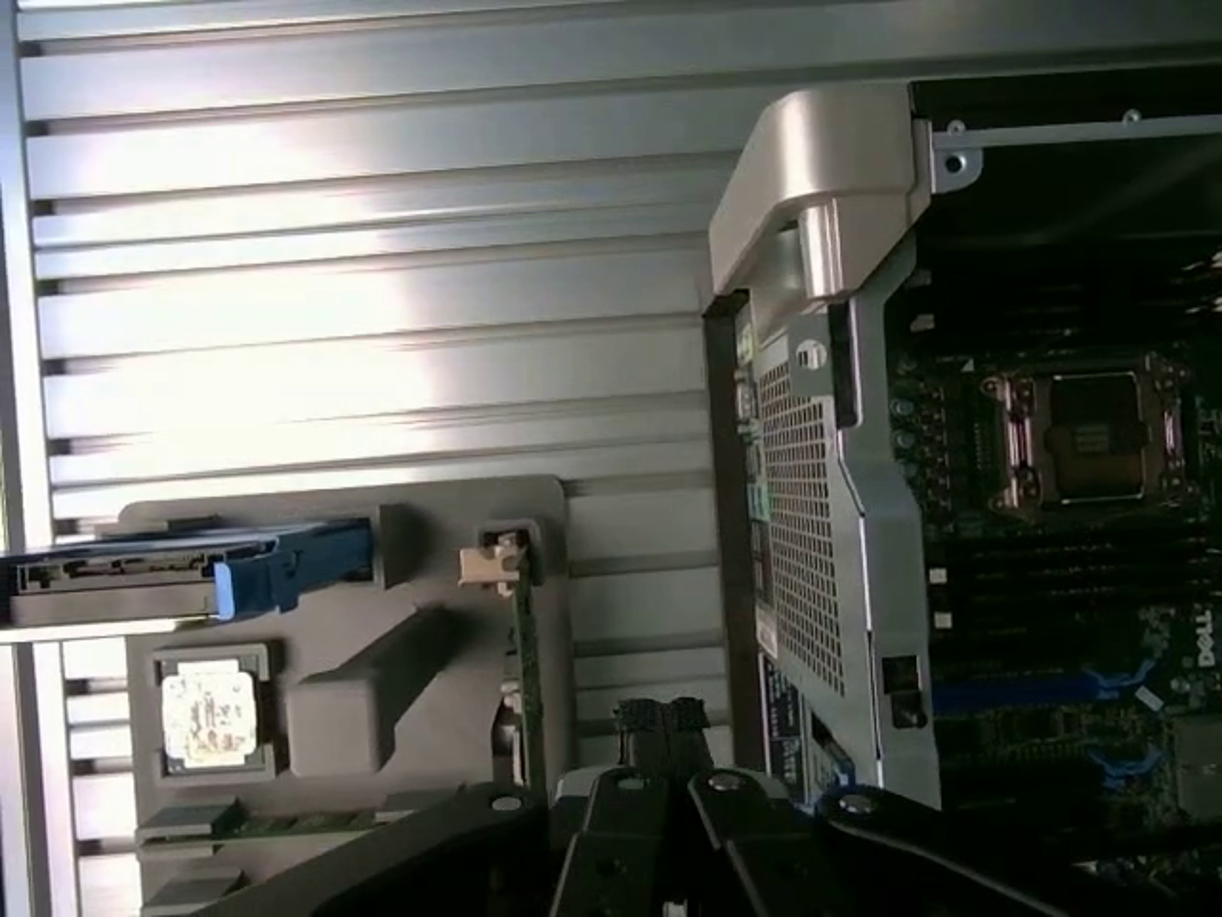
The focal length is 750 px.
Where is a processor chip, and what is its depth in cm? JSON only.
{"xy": [210, 711], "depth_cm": 34.8}
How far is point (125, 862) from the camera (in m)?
0.368
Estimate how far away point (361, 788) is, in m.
0.362
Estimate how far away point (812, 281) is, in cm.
21.6
